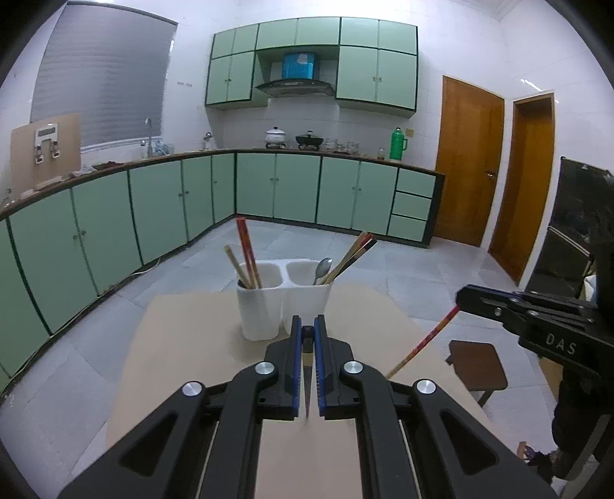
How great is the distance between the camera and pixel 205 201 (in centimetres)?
194.5

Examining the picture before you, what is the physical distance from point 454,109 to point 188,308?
298.9 centimetres

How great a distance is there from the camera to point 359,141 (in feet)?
7.658

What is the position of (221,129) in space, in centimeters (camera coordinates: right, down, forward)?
(-111.2, -172.5, 259.4)

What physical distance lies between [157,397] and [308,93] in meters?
2.807

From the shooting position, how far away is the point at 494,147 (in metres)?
1.875

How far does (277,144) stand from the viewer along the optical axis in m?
2.307

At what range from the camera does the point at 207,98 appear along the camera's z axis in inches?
82.41

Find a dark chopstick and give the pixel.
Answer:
(307, 378)

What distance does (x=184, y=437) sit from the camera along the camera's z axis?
4.5cm

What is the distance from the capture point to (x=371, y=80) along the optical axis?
1.665 m

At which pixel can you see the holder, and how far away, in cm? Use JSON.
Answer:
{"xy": [282, 303], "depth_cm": 35.8}

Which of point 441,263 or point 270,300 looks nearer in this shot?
point 270,300

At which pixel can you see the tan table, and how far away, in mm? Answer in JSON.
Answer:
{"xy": [184, 338], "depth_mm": 368}

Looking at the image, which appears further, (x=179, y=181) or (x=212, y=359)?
(x=179, y=181)

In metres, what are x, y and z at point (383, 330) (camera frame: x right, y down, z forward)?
(0.151, 0.137, 0.434)

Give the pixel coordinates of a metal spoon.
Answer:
(323,269)

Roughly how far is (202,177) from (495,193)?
127.72 inches

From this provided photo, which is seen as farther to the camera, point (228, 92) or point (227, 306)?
point (228, 92)

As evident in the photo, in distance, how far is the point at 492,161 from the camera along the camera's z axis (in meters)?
1.954

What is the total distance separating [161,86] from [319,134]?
183.0cm
